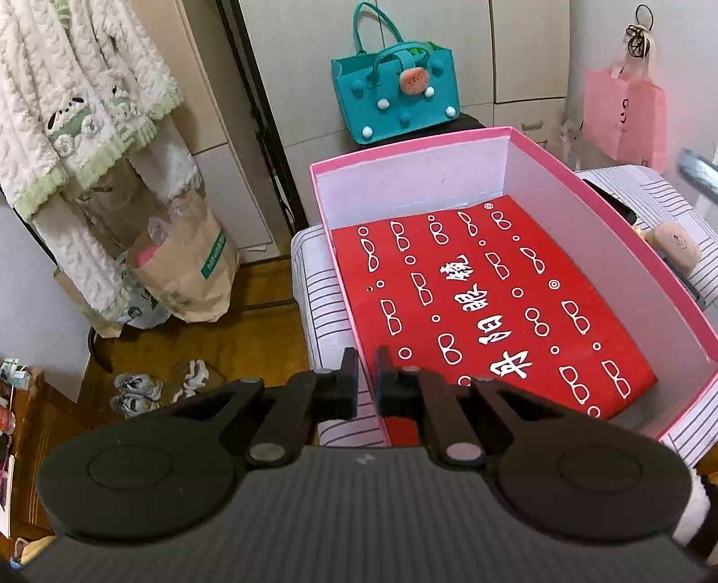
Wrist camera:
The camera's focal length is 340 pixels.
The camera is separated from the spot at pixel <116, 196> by 90.0 centimetres.
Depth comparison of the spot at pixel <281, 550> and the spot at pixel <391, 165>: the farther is the spot at pixel <391, 165>.
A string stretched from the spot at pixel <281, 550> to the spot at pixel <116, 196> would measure 125.3 centimetres.
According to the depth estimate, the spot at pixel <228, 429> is 6.6 centimetres from the camera.
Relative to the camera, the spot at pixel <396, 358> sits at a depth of 24.3 centimetres.
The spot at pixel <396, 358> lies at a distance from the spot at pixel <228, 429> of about 18.7 centimetres.
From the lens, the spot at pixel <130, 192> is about 91.8 centimetres away.
